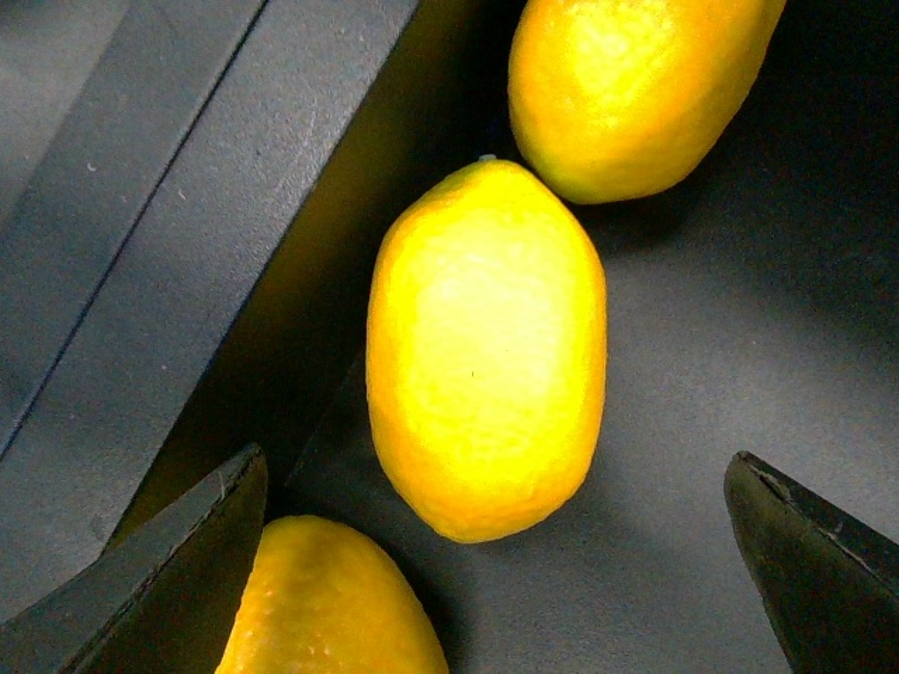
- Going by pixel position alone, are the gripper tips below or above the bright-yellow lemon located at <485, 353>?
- Below
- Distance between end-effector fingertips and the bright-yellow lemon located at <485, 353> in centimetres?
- Around 2.1 centimeters
